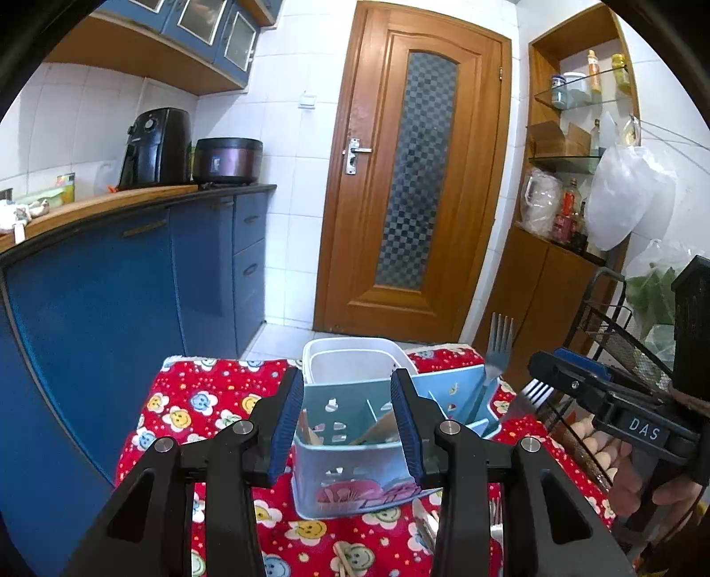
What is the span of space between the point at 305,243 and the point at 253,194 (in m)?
0.399

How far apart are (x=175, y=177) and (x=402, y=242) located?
106.1cm

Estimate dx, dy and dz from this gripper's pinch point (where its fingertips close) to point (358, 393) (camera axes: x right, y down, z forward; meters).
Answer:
(0.007, 0.038, 0.084)

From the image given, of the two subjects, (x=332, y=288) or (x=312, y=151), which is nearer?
(x=312, y=151)

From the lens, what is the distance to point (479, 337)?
136.3cm

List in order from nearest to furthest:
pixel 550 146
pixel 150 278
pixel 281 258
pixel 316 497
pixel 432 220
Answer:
pixel 316 497
pixel 150 278
pixel 550 146
pixel 432 220
pixel 281 258

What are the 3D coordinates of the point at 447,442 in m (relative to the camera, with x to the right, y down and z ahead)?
(0.029, 0.041, 0.070)

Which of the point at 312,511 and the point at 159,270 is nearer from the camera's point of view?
the point at 312,511

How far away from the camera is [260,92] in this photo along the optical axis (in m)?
1.028

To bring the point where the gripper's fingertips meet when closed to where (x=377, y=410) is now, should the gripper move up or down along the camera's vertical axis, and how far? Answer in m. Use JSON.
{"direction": "down", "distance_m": 0.059}

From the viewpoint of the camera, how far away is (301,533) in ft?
0.594

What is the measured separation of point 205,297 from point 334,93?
1.093 meters

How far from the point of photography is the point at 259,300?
4.684 ft

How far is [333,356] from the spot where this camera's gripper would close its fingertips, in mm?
231

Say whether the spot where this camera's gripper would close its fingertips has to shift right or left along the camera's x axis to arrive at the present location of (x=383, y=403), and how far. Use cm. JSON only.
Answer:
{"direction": "right", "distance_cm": 2.9}

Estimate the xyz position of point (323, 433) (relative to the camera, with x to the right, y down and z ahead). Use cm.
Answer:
(-2.3, 11.5, 22.4)

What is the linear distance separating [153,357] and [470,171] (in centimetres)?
148.1

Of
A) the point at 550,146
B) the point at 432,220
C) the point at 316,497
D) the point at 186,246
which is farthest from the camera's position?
the point at 432,220

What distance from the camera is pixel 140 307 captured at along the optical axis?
49.1 cm

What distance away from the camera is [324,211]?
1275mm

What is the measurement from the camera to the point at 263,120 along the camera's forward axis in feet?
3.603

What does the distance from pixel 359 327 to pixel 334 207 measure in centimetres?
66.7

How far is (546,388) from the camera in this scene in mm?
189

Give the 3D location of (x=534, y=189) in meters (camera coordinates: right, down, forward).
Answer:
(0.828, -0.513, 0.946)

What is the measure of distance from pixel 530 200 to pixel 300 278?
122.3 cm

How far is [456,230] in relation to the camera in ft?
4.237
